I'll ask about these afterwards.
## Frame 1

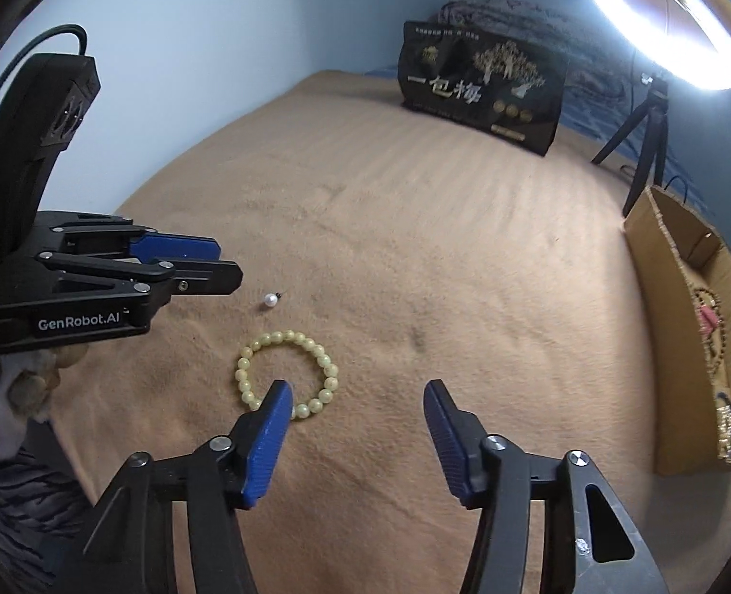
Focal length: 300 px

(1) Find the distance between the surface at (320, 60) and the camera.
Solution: Looks like 49.0cm.
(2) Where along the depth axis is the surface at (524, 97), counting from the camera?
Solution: Somewhere near 26.7cm.
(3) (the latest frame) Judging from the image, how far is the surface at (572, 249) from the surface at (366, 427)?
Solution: I'd say 21.7cm.
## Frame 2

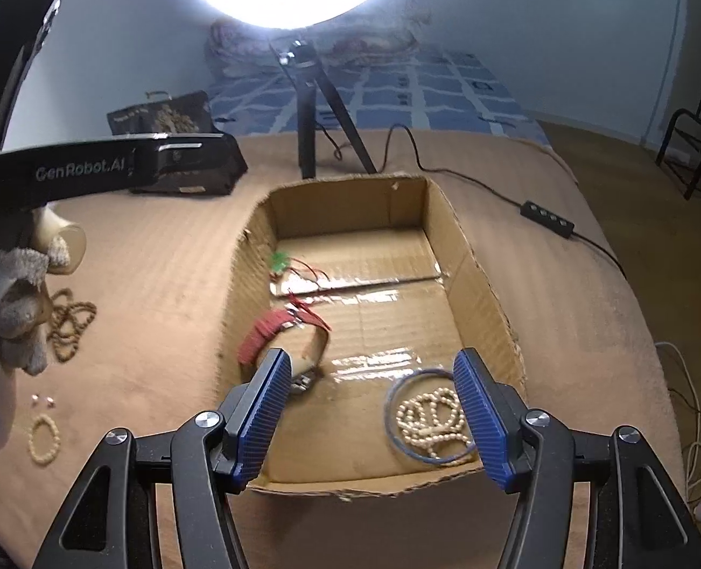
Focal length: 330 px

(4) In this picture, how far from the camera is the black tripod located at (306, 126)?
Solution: Around 33.0cm.
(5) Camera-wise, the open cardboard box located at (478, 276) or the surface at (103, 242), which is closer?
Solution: Pretty sure it's the open cardboard box located at (478, 276).
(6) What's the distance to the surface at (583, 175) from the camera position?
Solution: The surface at (583, 175) sits about 101.3cm away.
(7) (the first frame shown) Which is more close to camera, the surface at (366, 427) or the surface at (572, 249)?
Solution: Closer: the surface at (366, 427)
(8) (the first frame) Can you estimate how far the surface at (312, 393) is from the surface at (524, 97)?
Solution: Looks like 39.5cm.
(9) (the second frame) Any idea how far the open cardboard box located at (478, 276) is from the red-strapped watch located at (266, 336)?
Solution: 14.9cm or so.
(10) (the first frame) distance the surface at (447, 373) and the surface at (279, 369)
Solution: About 9.6cm apart.
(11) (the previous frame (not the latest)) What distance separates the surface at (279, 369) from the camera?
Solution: I'd estimate 16.4cm.
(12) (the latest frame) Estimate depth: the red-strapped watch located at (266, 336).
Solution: Looks like 19.9cm.
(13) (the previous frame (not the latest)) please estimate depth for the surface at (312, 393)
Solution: Looks like 15.5cm.
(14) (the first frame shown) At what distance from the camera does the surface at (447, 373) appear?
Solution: It's roughly 15.5cm from the lens.
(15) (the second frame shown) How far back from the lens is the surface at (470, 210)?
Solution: It's roughly 36.3cm from the lens.
